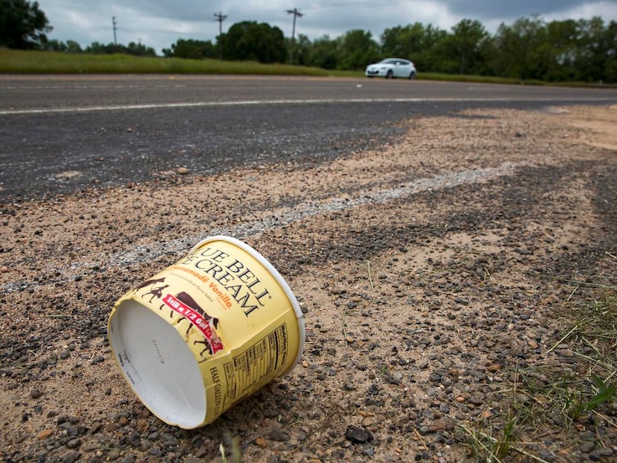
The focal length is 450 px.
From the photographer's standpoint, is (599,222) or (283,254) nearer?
(283,254)

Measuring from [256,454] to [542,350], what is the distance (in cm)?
146

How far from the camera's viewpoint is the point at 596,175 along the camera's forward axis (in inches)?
205

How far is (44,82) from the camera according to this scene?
11490 millimetres

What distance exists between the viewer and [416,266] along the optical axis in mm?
3009

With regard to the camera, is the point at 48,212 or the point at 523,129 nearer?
the point at 48,212

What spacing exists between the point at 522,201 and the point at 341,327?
2695 millimetres

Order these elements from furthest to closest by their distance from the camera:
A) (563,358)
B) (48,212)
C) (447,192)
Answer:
(447,192) → (48,212) → (563,358)

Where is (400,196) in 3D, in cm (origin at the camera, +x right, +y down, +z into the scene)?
(85, -32, 421)

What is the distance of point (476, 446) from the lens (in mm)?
1692

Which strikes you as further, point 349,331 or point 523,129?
point 523,129

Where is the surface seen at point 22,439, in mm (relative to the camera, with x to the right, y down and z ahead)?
(-1055, 765, 1663)

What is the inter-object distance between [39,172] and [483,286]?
3977mm

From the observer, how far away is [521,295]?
8.91 feet

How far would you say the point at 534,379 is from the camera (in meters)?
2.03

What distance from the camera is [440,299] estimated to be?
266cm

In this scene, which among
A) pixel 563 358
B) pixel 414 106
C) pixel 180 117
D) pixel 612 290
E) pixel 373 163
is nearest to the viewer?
pixel 563 358

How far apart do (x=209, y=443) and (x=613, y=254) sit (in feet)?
10.00

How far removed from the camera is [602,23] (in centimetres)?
6148

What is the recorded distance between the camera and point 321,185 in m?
4.39

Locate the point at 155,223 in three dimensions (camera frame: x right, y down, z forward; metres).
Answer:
(-1.15, -0.06, 3.39)

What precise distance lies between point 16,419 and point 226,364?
0.90m

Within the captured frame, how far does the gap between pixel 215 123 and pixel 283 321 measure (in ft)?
18.7
